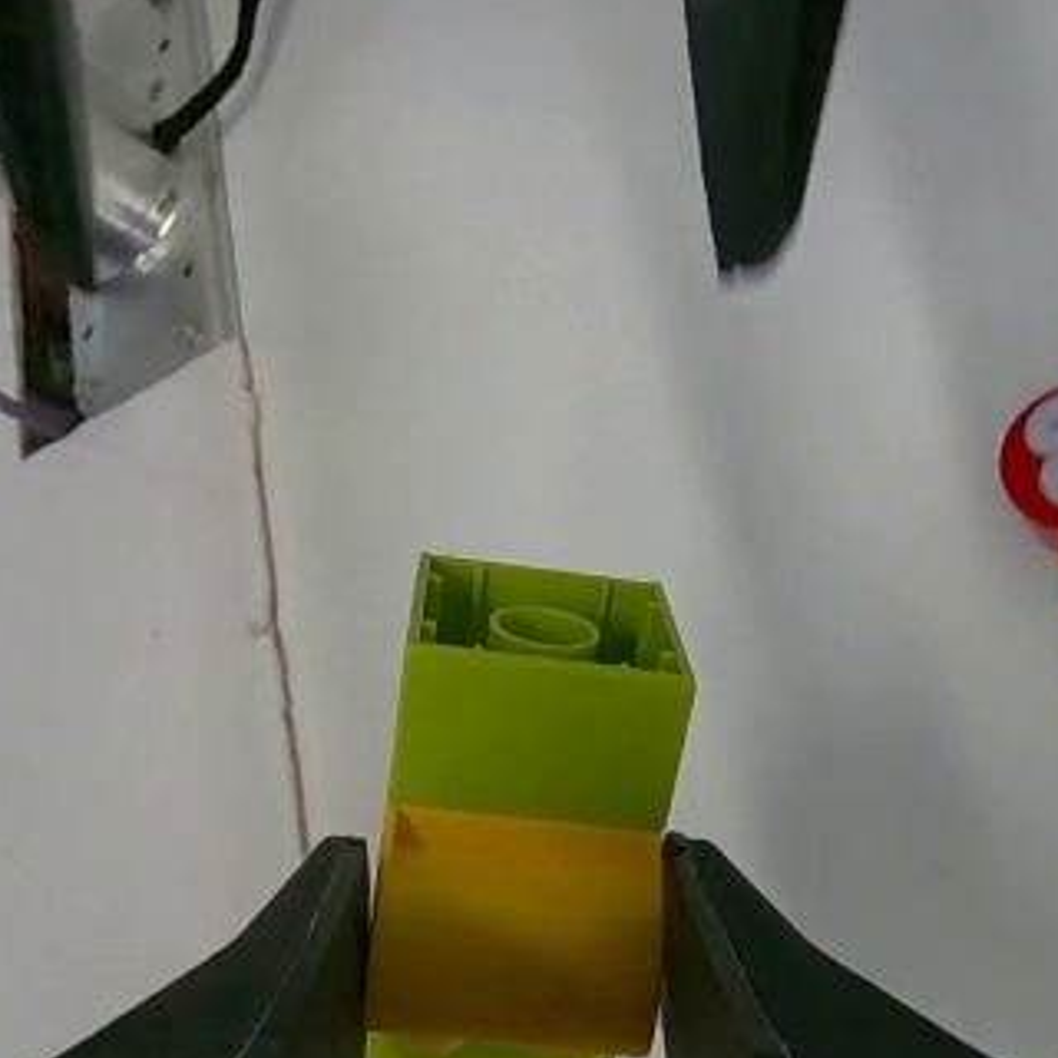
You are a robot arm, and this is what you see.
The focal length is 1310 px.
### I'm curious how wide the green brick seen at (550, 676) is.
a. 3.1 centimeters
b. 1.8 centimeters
a

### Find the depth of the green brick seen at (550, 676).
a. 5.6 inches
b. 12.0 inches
a

